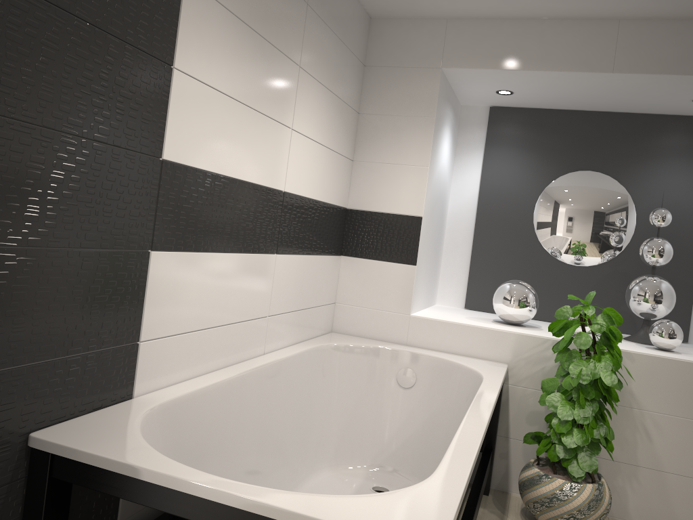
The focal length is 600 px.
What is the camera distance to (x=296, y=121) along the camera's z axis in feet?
8.87

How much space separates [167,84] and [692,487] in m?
2.99

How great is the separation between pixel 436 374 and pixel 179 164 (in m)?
1.85

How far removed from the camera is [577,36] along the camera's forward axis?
315cm

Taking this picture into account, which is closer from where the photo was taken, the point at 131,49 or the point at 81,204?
the point at 81,204

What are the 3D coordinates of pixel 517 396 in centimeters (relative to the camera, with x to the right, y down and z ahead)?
(91, 83, 318)

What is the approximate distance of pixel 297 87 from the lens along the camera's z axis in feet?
8.76

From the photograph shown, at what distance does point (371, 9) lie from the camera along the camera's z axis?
3376 millimetres

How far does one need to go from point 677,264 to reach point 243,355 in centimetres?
277

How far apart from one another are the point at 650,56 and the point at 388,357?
2045 millimetres

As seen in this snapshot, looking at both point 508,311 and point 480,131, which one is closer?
point 508,311

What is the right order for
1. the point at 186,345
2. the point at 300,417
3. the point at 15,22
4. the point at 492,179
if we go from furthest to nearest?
the point at 492,179 > the point at 300,417 > the point at 186,345 > the point at 15,22

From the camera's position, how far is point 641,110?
3.73 m

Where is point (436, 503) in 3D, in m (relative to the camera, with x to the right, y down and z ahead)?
(0.20, 0.59, 1.34)

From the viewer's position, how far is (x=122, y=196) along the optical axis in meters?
1.67

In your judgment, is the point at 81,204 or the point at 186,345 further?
the point at 186,345

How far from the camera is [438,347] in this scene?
3322 mm

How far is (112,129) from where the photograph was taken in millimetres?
1599

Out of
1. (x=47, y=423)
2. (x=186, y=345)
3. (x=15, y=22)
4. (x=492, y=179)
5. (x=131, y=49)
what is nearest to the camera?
(x=15, y=22)

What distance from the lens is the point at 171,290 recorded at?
6.38ft

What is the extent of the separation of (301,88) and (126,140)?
1.20 metres

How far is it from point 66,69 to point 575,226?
127 inches

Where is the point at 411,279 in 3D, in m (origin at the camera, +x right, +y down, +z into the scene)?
(0.36, 0.22, 3.38)
